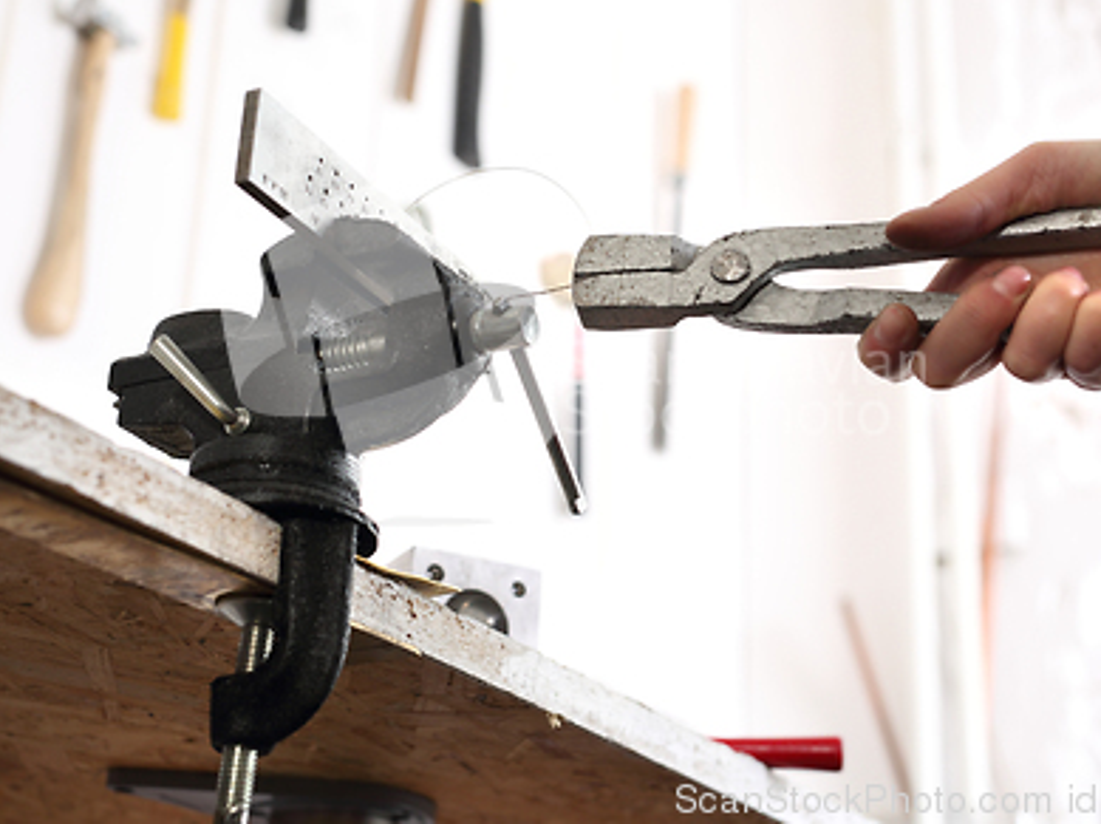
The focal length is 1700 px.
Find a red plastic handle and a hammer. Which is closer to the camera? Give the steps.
Red plastic handle: at (793, 751), depth ~ 86.5 cm
Hammer: at (77, 176), depth ~ 112.5 cm
Depths: 86.5 < 112.5
Answer: red plastic handle
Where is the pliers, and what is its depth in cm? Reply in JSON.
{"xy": [788, 310], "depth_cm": 76.1}
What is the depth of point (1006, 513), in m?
1.492
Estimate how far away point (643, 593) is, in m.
1.487
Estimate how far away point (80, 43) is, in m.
1.178
